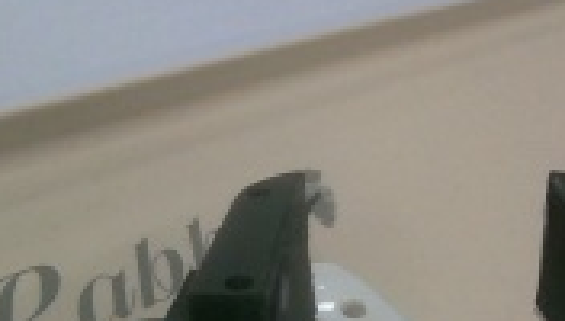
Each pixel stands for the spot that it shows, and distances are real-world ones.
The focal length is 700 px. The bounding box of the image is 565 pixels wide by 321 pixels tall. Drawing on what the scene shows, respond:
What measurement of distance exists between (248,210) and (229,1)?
0.537 ft

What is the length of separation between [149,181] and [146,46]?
0.194ft

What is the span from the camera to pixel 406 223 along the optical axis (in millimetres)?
183

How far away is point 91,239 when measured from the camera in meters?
0.160

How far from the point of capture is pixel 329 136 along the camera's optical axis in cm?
20.2

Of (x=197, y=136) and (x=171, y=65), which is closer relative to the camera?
(x=197, y=136)

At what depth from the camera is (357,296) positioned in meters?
0.152

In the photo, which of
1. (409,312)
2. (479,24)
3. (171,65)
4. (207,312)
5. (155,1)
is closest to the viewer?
(207,312)

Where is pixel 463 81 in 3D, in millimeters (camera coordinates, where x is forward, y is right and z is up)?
(239, 63, 27)

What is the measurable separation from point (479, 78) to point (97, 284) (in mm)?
151

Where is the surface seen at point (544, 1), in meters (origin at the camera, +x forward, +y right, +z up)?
(0.289, 0.112, 0.068)

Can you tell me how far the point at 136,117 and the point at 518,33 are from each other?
16.0 centimetres

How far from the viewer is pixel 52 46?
0.689ft

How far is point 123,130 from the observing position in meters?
0.185

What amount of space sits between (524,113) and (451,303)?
3.66 inches

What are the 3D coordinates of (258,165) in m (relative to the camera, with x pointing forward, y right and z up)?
(0.188, -0.006, -0.001)

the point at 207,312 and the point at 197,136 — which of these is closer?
the point at 207,312

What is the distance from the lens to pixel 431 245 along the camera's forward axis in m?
0.180

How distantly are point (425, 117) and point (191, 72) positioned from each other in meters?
0.074

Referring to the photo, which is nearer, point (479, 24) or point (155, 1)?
point (155, 1)

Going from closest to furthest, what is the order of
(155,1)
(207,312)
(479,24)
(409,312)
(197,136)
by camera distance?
(207,312), (409,312), (197,136), (155,1), (479,24)

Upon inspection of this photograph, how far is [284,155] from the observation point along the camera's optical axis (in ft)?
0.631

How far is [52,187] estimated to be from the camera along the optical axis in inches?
6.64
